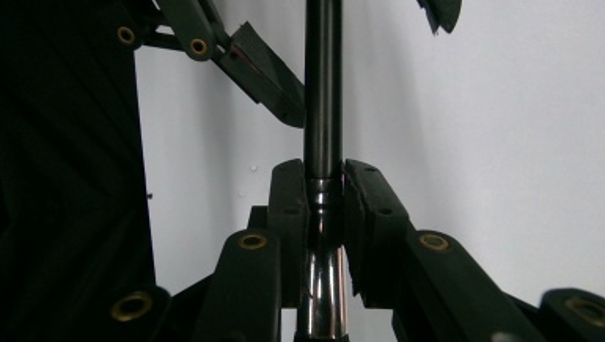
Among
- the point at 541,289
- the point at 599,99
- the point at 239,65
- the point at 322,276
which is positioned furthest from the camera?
the point at 599,99

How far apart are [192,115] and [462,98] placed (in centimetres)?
15.0

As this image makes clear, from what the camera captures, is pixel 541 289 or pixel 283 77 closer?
pixel 283 77

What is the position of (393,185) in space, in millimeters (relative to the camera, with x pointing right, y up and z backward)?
(49, -8, -185)

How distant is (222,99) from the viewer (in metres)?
0.181

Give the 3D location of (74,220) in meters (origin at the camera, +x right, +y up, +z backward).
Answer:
(-0.145, -0.031, -0.212)

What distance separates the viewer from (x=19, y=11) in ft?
0.701

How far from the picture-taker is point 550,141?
0.653 ft

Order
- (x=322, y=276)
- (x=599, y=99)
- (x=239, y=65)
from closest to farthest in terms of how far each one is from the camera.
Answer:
(x=322, y=276) → (x=239, y=65) → (x=599, y=99)

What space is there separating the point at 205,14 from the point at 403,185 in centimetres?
12.9

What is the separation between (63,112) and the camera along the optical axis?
21.2 centimetres

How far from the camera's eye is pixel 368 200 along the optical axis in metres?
0.076

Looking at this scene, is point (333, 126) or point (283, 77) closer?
point (333, 126)

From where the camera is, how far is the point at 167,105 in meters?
0.177

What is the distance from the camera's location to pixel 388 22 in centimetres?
19.7

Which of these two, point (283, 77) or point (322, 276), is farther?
point (283, 77)

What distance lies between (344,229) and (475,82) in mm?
156

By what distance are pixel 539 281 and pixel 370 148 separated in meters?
0.117

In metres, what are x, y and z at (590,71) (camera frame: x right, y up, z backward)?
(0.172, 0.060, -0.208)

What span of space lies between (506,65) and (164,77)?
194 millimetres

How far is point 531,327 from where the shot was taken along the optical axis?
4.9 centimetres

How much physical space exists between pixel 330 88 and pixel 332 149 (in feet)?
0.052

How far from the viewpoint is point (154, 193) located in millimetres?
171
